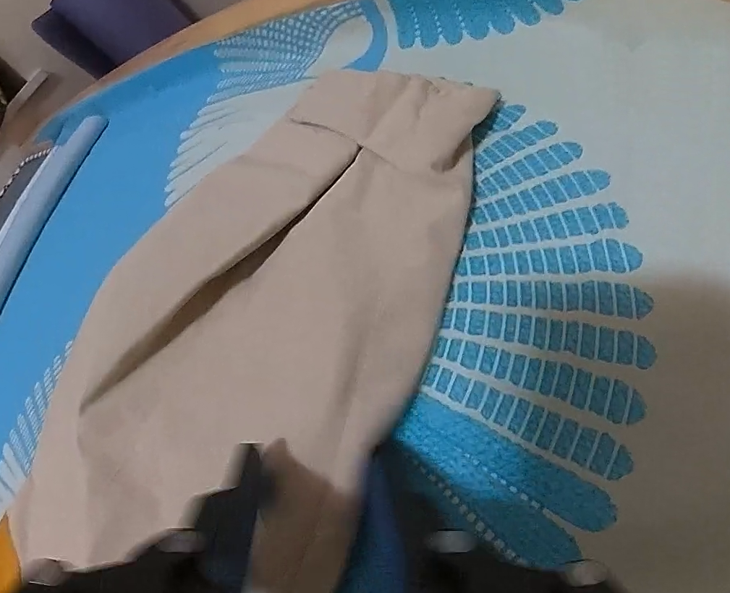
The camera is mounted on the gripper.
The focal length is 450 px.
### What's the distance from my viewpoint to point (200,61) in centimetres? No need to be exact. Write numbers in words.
Thirty-two centimetres.

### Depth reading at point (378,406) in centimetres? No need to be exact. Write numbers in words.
Thirteen centimetres.

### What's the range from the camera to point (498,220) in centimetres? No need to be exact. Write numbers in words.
Fifteen centimetres.

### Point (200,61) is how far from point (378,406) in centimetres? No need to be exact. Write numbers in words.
Thirty-four centimetres.

